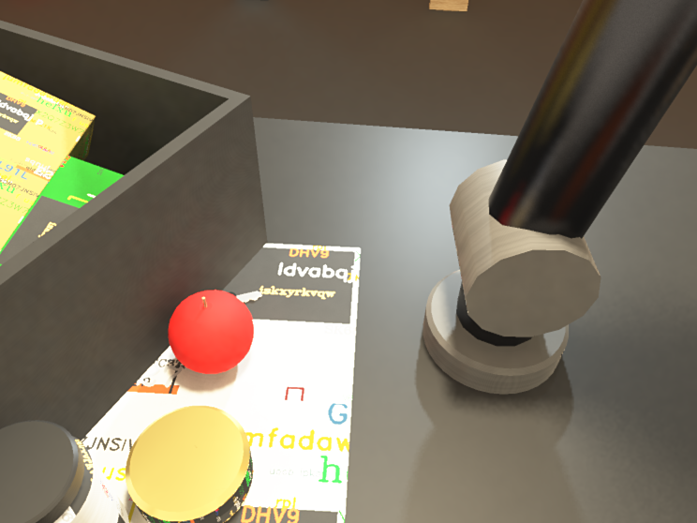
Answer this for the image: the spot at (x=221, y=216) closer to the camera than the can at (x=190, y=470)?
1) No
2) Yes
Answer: 1
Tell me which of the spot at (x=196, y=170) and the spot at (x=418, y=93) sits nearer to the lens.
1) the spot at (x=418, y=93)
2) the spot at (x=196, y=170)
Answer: 2
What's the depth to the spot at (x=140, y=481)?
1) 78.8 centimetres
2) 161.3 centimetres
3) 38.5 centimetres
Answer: 3
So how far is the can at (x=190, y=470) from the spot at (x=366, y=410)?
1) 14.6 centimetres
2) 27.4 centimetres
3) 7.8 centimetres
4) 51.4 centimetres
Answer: 1
